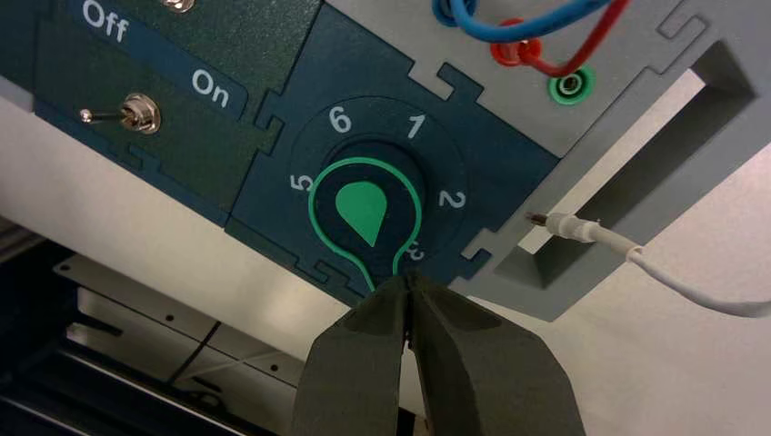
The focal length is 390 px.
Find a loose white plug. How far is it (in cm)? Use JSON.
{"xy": [567, 225], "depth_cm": 12.2}
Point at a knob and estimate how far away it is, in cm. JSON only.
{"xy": [364, 210], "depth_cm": 13.8}
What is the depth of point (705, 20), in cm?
11.2
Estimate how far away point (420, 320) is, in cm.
11.2
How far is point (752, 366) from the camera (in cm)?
25.3
